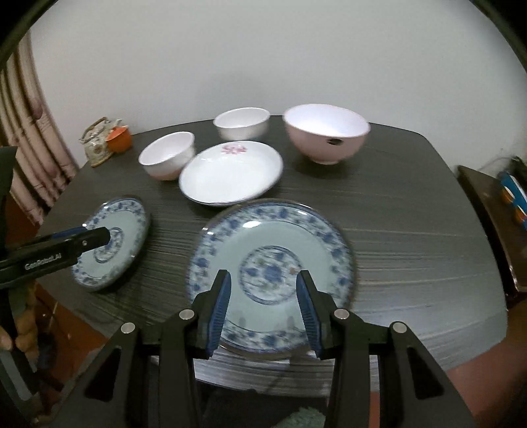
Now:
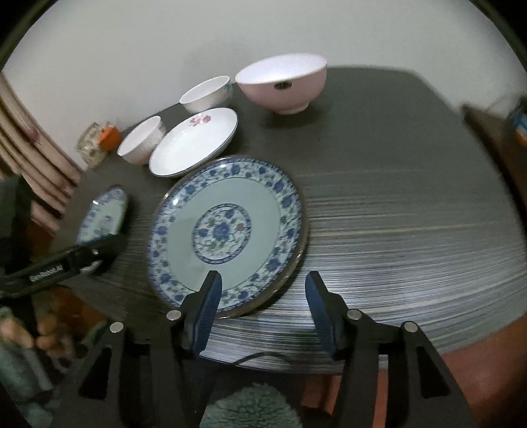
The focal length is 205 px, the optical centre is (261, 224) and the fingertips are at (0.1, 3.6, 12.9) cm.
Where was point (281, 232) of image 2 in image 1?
[332, 280]
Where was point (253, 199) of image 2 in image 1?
[303, 245]
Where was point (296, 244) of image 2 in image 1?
[350, 292]
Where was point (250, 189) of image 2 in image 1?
[300, 236]
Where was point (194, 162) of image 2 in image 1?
[235, 195]
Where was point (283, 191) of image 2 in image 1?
[333, 243]
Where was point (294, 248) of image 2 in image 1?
[348, 295]
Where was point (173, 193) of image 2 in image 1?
[214, 224]
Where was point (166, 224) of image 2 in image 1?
[206, 256]
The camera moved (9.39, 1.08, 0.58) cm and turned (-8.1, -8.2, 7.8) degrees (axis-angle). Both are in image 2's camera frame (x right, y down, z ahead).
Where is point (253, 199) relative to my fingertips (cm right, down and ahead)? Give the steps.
Same point in image 1: (303, 245)
Lens distortion: small
Without the rotation = (303, 245) rotated by (8.1, 8.2, -7.8) degrees = (335, 208)
Shift in x = 335 − 253 = 82 px
Pixels from centre = 335 − 261 = 74 px
Depth = (focal length × move right − pixels from centre × move ahead) / shift = (205 × 9.39 − 74 × 0.58) / 82 = (1924.95 − 42.92) / 82 = 1882.03 / 82 = 23.0 cm
Right of the camera = (x − centre x) × depth / focal length = (253 − 261) × 23.0 / 205 = -0.9 cm
Down from the camera = (y − centre y) × depth / focal length = (199 − 224) × 23.0 / 205 = -2.8 cm
Offset = (right, down, depth) − fingertips = (-0.9, -2.8, 23.0) − (0.1, 3.6, 12.9) = (-1.0, -6.4, 10.1) cm
Would the fingertips close on that exact spot? no
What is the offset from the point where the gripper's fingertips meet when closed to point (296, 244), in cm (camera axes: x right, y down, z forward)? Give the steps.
Same point in image 1: (350, 292)
Lens distortion: too large to triangulate
Depth by eye ≈ 17.2 cm
Right of the camera = (x − centre x) × depth / focal length = (296 − 261) × 17.2 / 205 = 2.9 cm
Down from the camera = (y − centre y) × depth / focal length = (244 − 224) × 17.2 / 205 = 1.7 cm
Offset = (right, down, depth) − fingertips = (2.9, 1.7, 17.2) − (0.1, 3.6, 12.9) = (2.8, -1.9, 4.3) cm
Would the fingertips close on that exact spot? no
